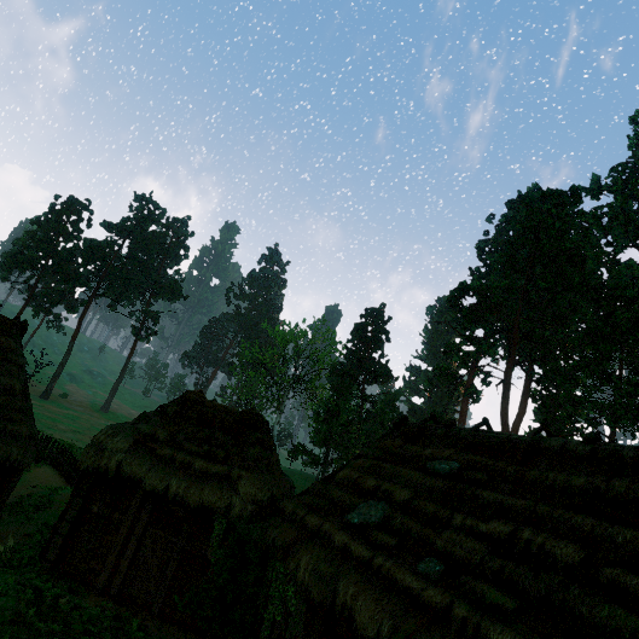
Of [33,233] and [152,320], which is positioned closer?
[33,233]

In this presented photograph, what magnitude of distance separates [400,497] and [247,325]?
6793cm

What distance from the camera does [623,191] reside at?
52.9 m

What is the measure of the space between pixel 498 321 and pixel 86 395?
70.1 m

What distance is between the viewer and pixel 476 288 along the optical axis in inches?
1473

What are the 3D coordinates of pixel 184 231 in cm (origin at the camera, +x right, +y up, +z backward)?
(-2570, 1651, -7112)

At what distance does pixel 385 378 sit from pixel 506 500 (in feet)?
127

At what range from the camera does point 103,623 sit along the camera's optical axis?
958 centimetres

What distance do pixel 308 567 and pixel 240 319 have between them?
6680 cm

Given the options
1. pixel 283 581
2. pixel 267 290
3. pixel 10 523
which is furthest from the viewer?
pixel 267 290

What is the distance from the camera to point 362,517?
9102 mm

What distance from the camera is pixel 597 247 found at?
51004 millimetres

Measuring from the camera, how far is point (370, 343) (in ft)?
170

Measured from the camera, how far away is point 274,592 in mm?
9616

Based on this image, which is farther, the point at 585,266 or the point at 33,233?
the point at 33,233

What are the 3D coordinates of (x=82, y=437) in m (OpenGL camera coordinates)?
(-23.03, -11.48, -35.85)

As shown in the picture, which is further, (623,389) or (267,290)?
(267,290)

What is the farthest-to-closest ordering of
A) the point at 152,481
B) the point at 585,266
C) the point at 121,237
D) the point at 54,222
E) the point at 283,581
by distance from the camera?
the point at 121,237
the point at 54,222
the point at 585,266
the point at 152,481
the point at 283,581

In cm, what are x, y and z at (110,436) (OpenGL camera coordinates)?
(-691, -386, -1224)

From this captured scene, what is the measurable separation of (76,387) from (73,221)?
32.8 metres

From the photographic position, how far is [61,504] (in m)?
16.3

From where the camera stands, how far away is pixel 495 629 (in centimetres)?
555

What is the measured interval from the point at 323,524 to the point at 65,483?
689 inches
